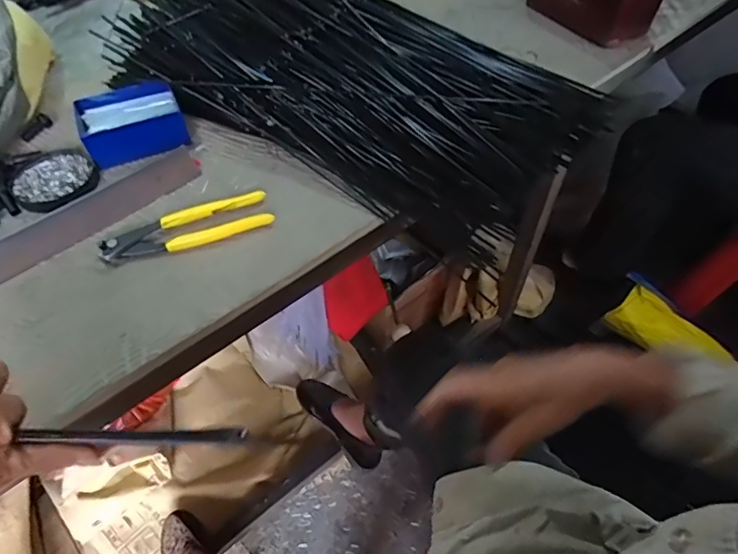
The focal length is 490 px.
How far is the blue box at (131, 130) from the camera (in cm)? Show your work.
Edges: (80, 138), (179, 108)
Physical span across the line of sight ≈ 12.2 cm
Span in the image = √((179 − 80)² + (138 − 108)²) = 103 px
Distance from the camera = focal length × physical span / span in the image = 490 × 12.2 / 103 = 58.0 cm
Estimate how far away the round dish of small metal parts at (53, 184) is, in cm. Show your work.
Edges: (14, 199), (91, 160)
Physical span across the line of sight ≈ 9.5 cm
Span in the image = √((91 − 14)² + (199 − 160)²) = 86 px
Distance from the camera = focal length × physical span / span in the image = 490 × 9.5 / 86 = 54.1 cm
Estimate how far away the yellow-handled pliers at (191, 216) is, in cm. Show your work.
Edges: (102, 259), (265, 193)
Physical span across the line of sight ≈ 17.5 cm
Span in the image = √((265 − 102)² + (259 − 193)²) = 176 px
Distance from the camera = focal length × physical span / span in the image = 490 × 17.5 / 176 = 48.7 cm
